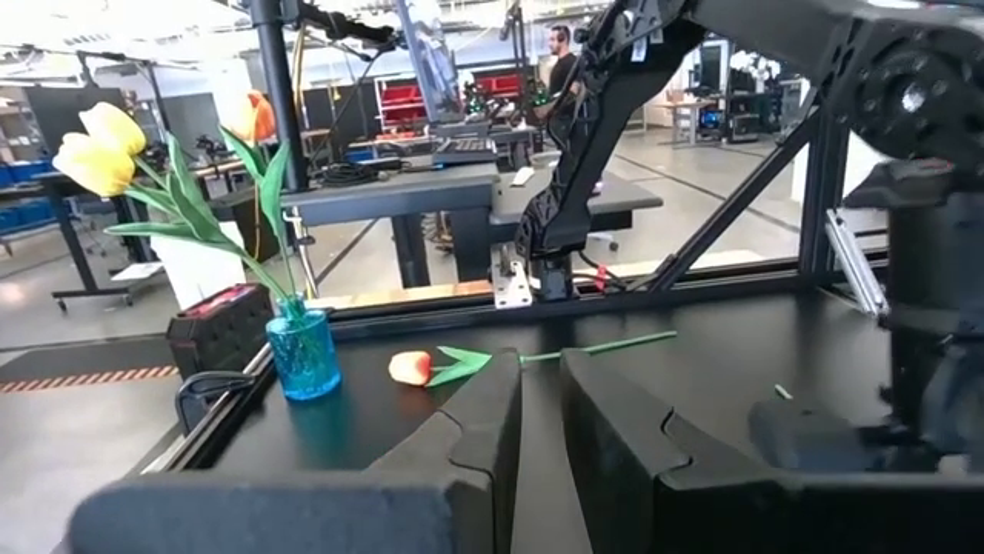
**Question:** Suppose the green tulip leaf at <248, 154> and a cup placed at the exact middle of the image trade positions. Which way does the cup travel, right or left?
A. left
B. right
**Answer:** A.

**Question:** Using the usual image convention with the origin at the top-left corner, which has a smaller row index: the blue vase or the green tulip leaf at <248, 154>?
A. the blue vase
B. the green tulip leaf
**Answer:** B.

